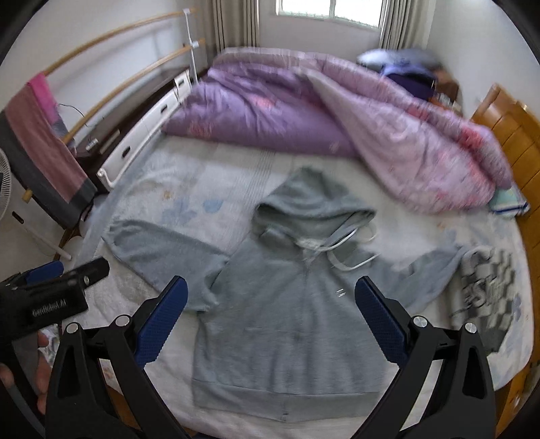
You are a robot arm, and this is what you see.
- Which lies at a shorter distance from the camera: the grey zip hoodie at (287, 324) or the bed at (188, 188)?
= grey zip hoodie
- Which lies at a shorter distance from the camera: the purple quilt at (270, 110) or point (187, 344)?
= point (187, 344)
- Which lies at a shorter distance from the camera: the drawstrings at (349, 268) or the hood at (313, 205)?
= drawstrings
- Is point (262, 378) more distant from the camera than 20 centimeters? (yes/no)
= Yes.
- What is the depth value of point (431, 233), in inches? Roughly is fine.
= 21
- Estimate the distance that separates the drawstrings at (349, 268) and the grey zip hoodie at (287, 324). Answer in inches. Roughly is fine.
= 8
